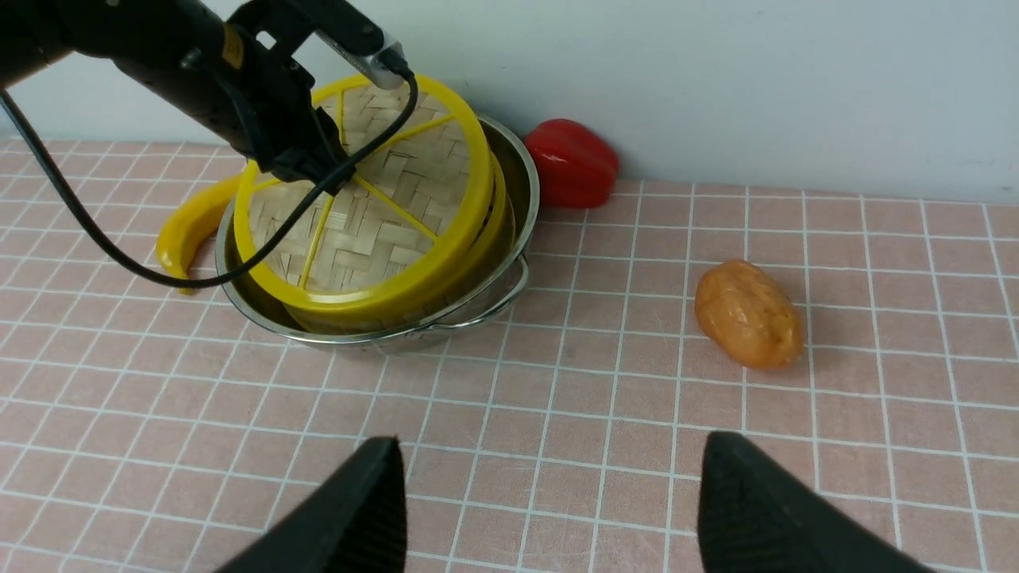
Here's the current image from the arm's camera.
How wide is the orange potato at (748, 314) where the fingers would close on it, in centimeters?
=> approximately 6.3 centimeters
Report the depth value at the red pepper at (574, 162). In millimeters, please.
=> approximately 643 millimeters
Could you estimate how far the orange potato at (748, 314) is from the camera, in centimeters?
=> approximately 52.0 centimeters
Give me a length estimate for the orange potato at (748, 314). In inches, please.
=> approximately 3.7 inches
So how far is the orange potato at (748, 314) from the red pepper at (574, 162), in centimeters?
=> approximately 21.5 centimeters
